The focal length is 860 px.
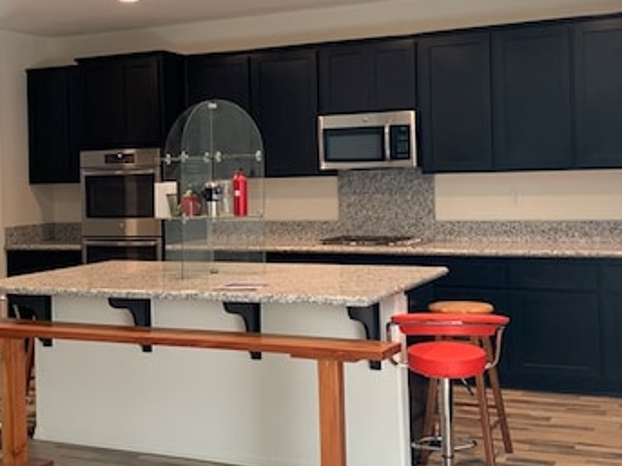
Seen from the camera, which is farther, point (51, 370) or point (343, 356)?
point (51, 370)

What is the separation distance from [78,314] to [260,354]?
3.27 ft

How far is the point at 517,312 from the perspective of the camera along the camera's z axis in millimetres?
5459

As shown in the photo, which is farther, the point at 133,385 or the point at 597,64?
the point at 597,64

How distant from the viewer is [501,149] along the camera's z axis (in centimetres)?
573

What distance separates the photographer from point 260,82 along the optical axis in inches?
252

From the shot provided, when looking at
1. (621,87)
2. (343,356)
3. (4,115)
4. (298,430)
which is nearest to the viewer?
(343,356)

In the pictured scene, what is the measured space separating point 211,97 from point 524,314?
9.29 ft

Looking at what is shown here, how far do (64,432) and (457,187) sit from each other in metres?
3.12

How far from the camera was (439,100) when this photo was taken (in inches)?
231

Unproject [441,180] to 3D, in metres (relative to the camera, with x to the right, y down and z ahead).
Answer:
(0.94, -0.38, 6.23)

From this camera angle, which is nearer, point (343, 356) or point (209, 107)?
point (343, 356)

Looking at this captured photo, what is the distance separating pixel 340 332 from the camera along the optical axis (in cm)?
395

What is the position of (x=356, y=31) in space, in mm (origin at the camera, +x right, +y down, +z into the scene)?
(340, -1508, 6377)

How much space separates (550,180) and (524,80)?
733 mm

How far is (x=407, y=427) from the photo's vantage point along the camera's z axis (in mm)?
3981

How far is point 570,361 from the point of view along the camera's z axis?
5.38m

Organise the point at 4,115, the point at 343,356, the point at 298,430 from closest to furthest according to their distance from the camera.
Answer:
the point at 343,356, the point at 298,430, the point at 4,115

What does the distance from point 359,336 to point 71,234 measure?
4252 mm

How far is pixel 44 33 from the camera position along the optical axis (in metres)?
7.12

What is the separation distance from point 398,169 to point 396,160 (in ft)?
1.13

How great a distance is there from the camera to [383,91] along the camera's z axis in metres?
6.04

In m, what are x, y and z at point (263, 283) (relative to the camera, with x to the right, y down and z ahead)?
(-0.21, 0.23, 3.93)
